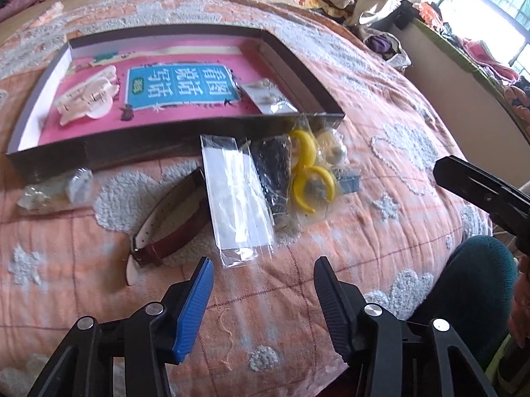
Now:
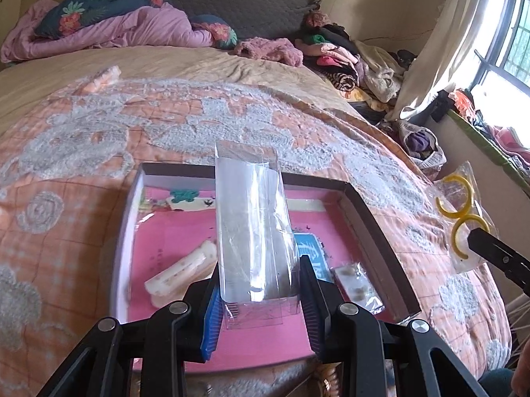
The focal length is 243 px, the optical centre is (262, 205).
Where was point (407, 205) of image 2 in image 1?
[346, 64]
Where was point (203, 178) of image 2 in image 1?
[121, 40]
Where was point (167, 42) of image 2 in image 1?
out of view
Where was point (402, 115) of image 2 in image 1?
[362, 20]
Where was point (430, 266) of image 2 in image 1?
[369, 105]
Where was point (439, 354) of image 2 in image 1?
on the gripper
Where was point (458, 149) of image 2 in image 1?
[423, 54]
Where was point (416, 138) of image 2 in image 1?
[376, 40]
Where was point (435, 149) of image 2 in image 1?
[397, 52]
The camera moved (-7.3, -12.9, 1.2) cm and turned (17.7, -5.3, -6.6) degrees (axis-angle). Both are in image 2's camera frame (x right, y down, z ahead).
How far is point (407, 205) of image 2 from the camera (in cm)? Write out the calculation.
In image 1: (346, 64)
Lens distortion: too large to triangulate
Depth by eye ≈ 45.5 cm
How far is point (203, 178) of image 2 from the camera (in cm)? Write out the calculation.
In image 1: (121, 40)
Lens distortion: too large to triangulate
Depth by eye ≈ 29.9 cm
